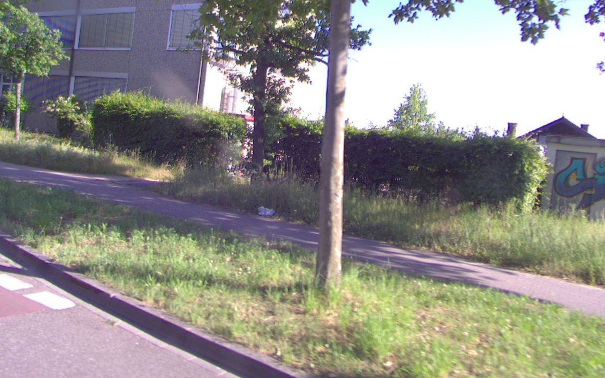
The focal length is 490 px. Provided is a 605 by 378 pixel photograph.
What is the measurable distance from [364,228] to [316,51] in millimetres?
5796

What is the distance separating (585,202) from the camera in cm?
1693

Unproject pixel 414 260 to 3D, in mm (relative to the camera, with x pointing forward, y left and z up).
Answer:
(7789, -1732, -1064)

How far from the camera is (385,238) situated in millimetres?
9409

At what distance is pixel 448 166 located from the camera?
13985 mm

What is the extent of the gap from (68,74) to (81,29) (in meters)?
2.84

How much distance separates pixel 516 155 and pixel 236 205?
746 centimetres

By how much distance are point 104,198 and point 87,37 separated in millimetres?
23428

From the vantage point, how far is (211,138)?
695 inches

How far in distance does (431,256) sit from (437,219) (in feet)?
11.4

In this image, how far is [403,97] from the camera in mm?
58585

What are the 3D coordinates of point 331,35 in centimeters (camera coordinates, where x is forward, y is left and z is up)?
(437, -26, 133)

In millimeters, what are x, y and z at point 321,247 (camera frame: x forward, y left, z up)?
(7836, -293, -888)

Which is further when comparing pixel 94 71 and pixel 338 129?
pixel 94 71

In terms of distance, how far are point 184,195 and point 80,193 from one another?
2.25 meters

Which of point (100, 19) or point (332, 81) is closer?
point (332, 81)

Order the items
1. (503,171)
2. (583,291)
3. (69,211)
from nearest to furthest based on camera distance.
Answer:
(583,291) → (69,211) → (503,171)

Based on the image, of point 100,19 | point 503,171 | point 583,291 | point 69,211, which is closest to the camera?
point 583,291

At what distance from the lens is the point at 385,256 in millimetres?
7776

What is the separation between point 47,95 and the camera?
104 feet

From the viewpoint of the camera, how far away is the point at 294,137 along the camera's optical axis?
15.9 m

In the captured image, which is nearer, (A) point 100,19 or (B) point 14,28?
(B) point 14,28

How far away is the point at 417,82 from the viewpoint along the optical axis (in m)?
58.6
